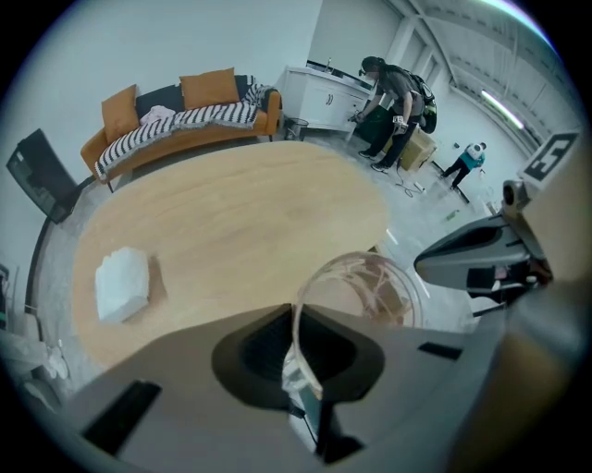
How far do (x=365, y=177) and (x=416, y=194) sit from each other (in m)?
1.815

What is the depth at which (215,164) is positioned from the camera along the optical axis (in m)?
0.358

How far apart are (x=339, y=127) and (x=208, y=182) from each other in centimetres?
202.3

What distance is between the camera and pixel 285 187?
355mm

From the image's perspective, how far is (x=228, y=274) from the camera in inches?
8.85

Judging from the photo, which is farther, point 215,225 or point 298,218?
point 298,218

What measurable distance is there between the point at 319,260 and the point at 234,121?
1.236 metres

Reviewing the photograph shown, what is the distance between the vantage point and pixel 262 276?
0.773 ft

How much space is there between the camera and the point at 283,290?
23.1 centimetres

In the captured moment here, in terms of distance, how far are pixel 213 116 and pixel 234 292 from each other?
125.2cm

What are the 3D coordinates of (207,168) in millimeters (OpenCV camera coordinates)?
(-250, -202, 345)

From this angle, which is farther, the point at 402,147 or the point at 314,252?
the point at 402,147

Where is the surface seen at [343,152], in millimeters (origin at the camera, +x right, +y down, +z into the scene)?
(631, -1079, 1560)

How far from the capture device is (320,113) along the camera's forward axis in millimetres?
1276

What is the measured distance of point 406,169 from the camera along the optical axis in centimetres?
185.7

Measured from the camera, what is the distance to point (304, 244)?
0.925 feet

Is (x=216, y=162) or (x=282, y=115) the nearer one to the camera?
(x=216, y=162)
